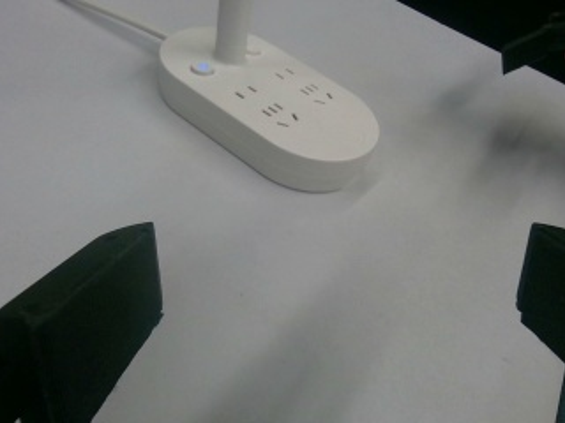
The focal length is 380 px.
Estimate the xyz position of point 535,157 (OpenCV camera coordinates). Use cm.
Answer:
(24.2, -5.1, 35.0)

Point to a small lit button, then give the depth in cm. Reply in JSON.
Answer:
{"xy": [203, 67], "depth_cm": 27.2}

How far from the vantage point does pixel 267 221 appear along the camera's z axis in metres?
0.238

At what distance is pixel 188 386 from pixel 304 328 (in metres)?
0.062

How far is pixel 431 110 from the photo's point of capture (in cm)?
36.9

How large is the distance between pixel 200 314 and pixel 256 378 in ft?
0.136

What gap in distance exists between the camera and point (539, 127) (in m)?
0.390

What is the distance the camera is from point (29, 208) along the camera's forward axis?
8.37 inches

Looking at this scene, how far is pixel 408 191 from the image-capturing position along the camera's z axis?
0.284 m

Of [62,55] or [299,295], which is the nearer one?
[299,295]

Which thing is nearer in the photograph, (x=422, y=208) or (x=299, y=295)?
(x=299, y=295)

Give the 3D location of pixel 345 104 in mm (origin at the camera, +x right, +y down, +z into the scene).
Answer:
(47, -79, 283)

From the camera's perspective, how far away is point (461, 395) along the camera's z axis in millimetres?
188

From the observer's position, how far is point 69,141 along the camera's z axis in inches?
9.78

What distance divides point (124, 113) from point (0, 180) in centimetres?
8.8

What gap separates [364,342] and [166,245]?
11.8cm

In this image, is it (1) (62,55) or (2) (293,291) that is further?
(1) (62,55)

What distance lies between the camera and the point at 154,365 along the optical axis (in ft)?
0.568
